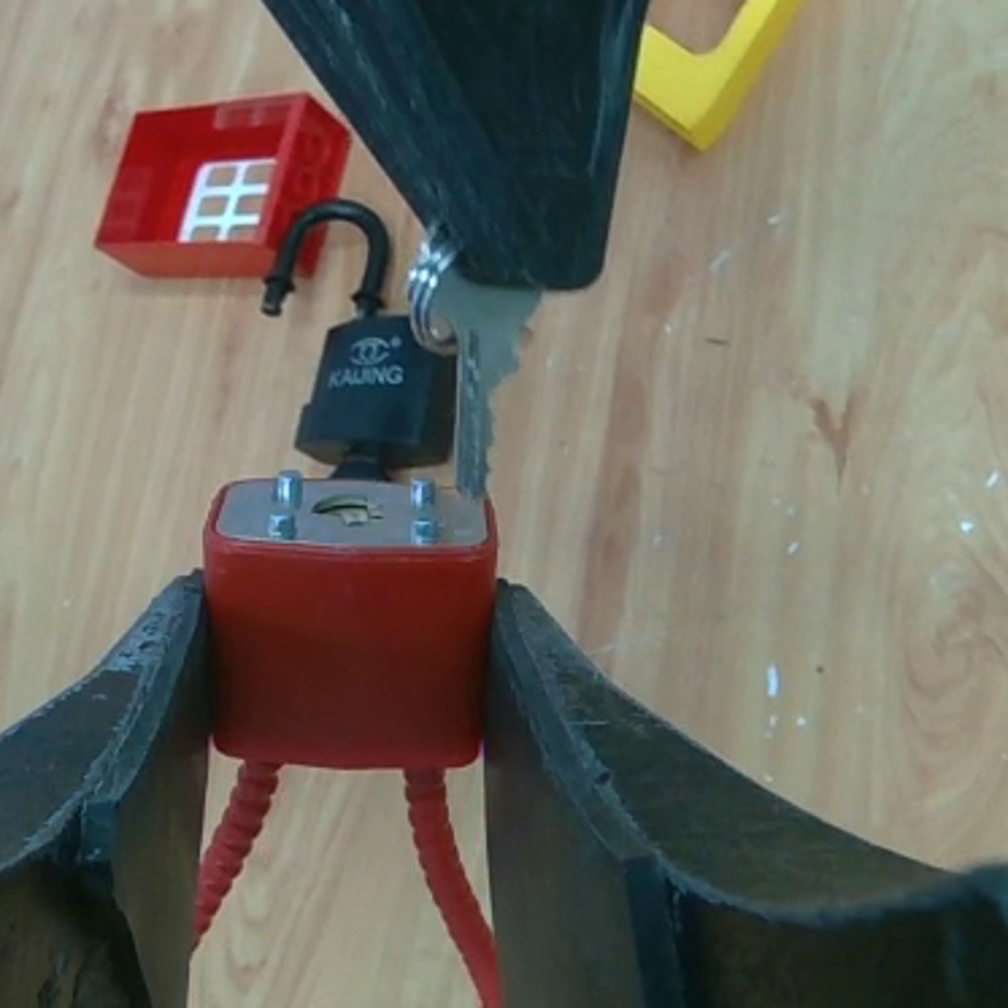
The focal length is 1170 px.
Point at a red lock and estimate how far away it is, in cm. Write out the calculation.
Pixel: (349, 563)
Opposite edges: (337, 768), (354, 482)
Apparent span = √((354 − 337)² + (768 − 482)²) = 287 px
True span ≈ 3.4 cm
Distance = focal length × true span ÷ apparent span = 1170 × 3.4 ÷ 287 = 13.9 cm
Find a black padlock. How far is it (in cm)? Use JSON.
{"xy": [382, 409], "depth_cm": 39.2}
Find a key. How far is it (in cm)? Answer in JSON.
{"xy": [468, 309], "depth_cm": 12.5}
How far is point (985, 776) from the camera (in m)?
0.292
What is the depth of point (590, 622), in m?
0.361
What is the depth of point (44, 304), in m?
0.554
